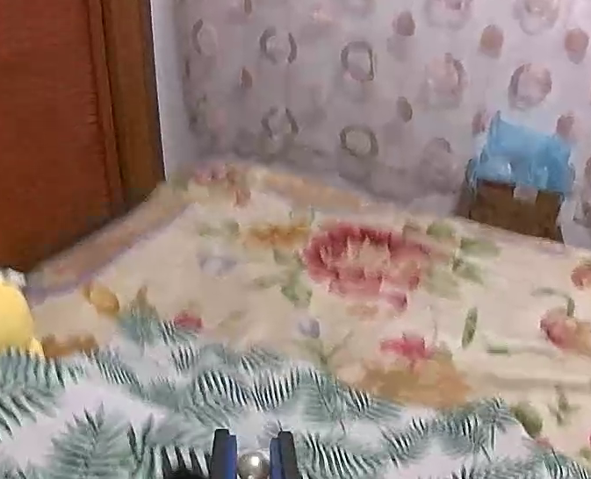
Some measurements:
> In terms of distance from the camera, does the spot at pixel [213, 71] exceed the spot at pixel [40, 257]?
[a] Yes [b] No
[a]
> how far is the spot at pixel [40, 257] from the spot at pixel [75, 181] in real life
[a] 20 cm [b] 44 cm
[a]
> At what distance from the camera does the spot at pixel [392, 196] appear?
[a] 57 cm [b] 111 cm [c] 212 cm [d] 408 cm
[c]
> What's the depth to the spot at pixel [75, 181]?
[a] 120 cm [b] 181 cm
[a]
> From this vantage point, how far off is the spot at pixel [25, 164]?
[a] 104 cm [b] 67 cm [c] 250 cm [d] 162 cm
[a]
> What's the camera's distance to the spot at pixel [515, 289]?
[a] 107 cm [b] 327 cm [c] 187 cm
[a]
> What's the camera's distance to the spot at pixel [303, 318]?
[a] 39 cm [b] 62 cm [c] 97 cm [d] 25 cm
[c]
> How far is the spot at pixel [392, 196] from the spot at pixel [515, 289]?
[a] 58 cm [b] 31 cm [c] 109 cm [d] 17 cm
[c]
